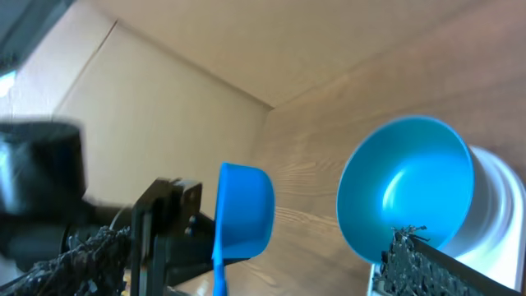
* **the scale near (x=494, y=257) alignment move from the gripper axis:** right 9 inches, down 5 inches
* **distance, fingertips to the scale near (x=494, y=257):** 11 inches
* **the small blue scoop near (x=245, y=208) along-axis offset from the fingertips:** 4 inches
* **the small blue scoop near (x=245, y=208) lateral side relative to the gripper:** left
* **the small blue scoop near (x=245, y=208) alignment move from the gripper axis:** left 1 inch; down 3 inches
